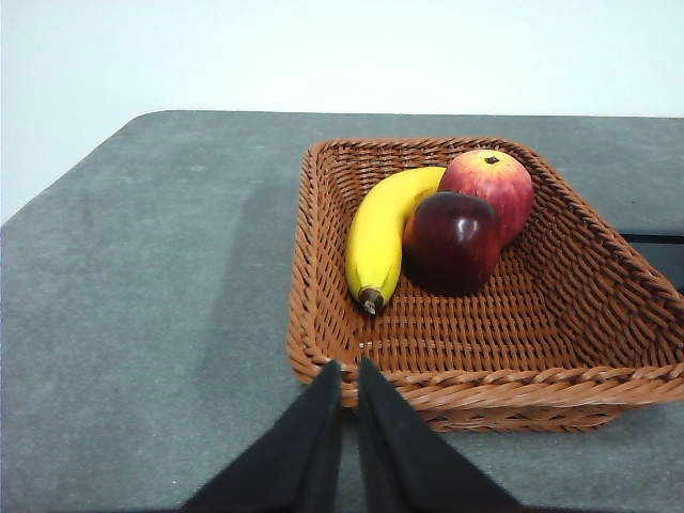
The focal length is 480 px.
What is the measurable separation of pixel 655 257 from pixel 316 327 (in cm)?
30.7

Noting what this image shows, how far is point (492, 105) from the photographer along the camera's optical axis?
0.721 m

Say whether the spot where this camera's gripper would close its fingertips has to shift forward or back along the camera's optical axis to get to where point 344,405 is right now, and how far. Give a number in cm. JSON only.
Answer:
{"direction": "forward", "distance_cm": 6.5}

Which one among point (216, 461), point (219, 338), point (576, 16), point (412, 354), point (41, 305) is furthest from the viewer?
point (576, 16)

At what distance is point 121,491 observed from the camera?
0.714 feet

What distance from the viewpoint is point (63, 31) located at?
64.6 cm

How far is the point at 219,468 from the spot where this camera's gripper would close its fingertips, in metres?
0.140

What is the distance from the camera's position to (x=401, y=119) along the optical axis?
2.298 ft

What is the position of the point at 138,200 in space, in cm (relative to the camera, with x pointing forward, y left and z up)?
(46.4, 20.2, 5.4)

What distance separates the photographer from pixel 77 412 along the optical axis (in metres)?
0.253

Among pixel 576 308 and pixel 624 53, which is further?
pixel 624 53

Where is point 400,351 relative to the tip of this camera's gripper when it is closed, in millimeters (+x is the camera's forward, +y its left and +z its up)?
(161, -28, -26)

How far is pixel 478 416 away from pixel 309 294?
0.330 feet

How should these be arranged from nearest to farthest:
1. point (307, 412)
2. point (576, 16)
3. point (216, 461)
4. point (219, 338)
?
point (307, 412)
point (216, 461)
point (219, 338)
point (576, 16)

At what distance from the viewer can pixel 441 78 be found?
697mm

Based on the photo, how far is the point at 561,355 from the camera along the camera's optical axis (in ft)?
0.928

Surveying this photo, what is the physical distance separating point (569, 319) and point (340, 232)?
0.165m

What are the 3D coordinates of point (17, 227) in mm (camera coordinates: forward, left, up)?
(415, 283, 25)

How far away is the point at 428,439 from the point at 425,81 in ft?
2.248

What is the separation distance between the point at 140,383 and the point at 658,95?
2.590ft

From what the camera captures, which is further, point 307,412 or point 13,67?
point 13,67

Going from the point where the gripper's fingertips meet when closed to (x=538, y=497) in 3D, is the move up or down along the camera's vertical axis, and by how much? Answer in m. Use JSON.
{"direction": "down", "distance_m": 0.078}

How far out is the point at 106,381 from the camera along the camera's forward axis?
0.272m

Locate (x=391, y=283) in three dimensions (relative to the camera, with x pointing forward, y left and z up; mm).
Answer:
(296, -25, -16)

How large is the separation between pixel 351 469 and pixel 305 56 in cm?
58.8

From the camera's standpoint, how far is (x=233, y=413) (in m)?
0.254

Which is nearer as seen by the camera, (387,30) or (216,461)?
(216,461)
